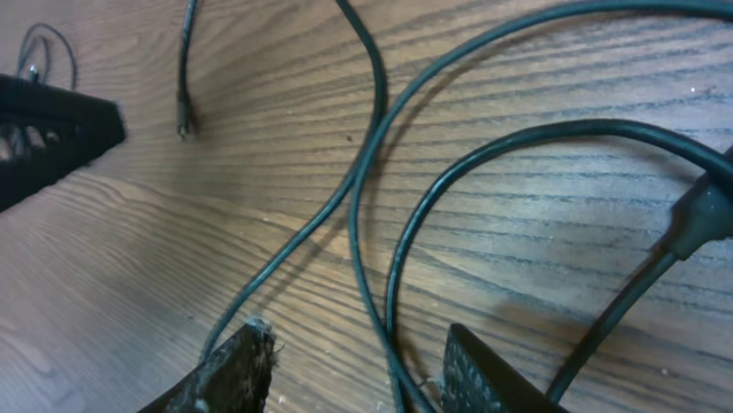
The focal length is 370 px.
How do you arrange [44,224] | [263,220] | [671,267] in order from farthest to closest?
[44,224] > [263,220] > [671,267]

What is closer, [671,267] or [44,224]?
[671,267]

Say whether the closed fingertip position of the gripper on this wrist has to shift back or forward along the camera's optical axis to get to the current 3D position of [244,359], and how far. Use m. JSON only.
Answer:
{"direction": "back", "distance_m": 0.022}

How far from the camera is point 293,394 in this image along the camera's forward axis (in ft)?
0.560

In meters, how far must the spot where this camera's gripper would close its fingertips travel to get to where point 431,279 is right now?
0.056

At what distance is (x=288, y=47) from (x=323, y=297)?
13.8cm

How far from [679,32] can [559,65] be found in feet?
0.108

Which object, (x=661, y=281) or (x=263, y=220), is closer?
(x=661, y=281)

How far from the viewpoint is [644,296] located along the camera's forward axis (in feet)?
0.355

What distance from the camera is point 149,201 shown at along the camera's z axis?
0.263 meters

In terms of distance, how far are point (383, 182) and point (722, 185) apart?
0.108m

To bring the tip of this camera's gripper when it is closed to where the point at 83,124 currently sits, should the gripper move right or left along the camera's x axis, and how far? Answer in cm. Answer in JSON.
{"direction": "left", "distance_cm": 10.0}

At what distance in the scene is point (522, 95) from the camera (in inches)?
5.34

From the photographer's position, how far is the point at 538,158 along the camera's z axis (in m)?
0.129

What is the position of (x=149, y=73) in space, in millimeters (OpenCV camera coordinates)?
(-170, -104, 292)

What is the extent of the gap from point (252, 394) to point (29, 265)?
426 millimetres

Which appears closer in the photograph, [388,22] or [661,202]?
[661,202]

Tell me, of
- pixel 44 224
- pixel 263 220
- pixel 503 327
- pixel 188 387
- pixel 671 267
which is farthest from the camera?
pixel 44 224

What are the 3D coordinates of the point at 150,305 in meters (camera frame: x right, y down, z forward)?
(-0.140, 0.067, 0.243)

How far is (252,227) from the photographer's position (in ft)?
0.662

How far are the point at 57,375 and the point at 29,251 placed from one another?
0.148 metres

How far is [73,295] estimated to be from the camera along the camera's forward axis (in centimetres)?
30.5

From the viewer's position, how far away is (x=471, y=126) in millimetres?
144

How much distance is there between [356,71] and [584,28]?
3.74 inches

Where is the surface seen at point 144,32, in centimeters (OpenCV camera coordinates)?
(-18.2, -14.3, 30.7)

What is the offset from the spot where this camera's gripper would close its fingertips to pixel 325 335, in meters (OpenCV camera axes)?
(-0.017, 0.024, 0.071)

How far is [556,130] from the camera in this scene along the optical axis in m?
0.124
